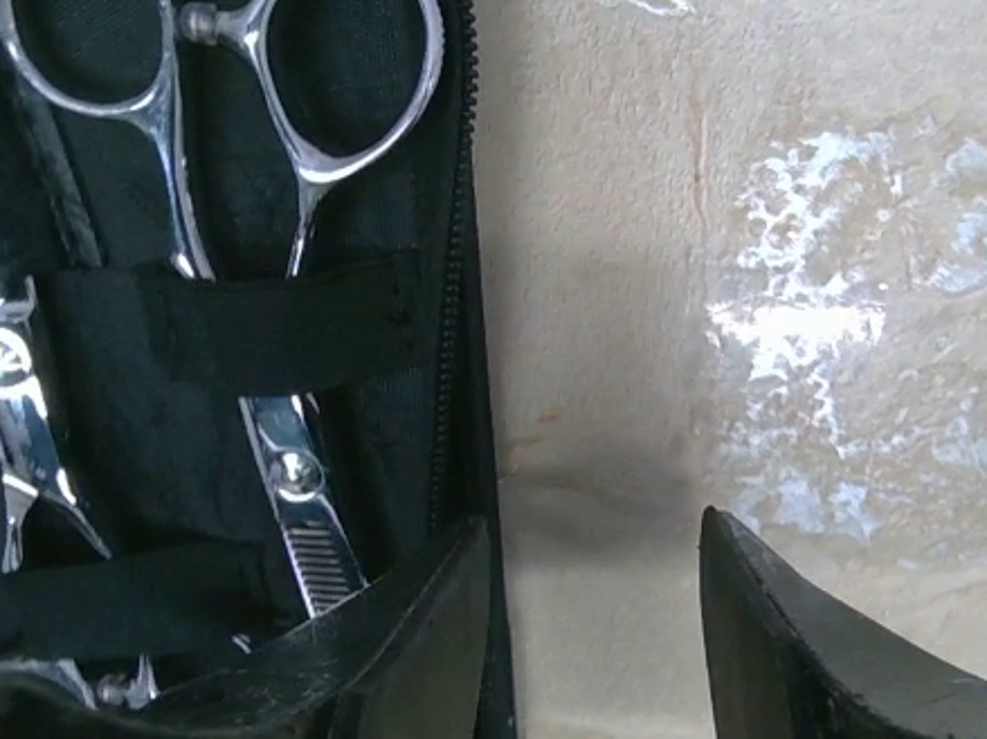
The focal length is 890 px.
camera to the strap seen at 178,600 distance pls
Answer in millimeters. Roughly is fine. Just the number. 146
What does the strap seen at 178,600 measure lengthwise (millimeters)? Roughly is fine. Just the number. 40
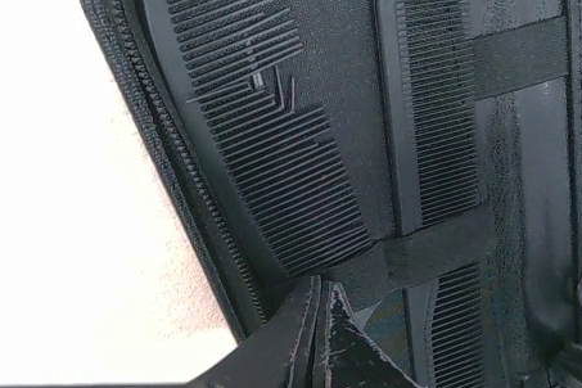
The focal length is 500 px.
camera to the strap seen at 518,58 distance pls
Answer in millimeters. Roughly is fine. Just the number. 149
